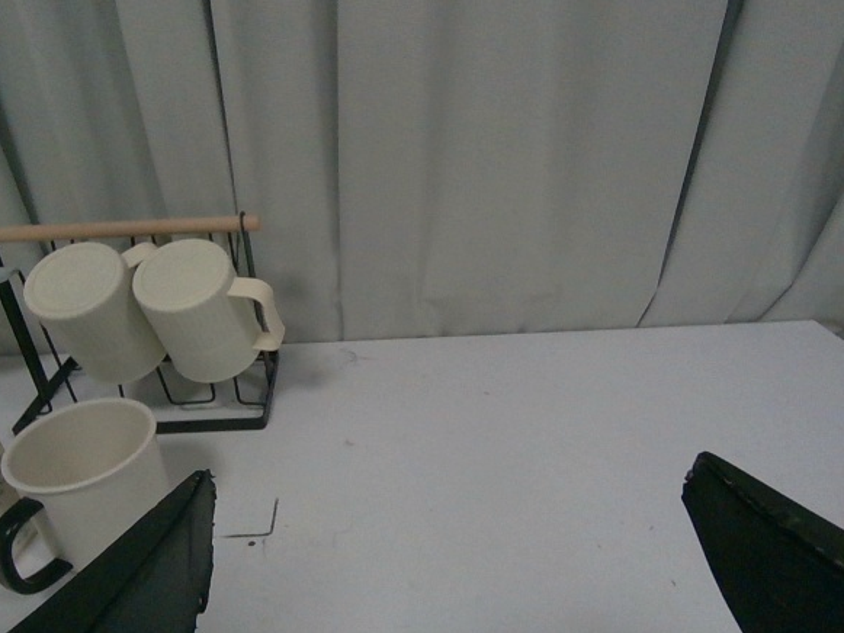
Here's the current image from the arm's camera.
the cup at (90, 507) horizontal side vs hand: Left.
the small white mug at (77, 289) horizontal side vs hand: Left.
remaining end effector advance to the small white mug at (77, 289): 312 mm.
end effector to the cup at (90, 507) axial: 181 mm.
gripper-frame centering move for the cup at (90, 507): 188 mm to the left, then 197 mm down.
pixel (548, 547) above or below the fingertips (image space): Below.
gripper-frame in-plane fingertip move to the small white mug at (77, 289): 233 mm to the left, then 109 mm down.
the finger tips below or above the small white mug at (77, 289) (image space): Below.
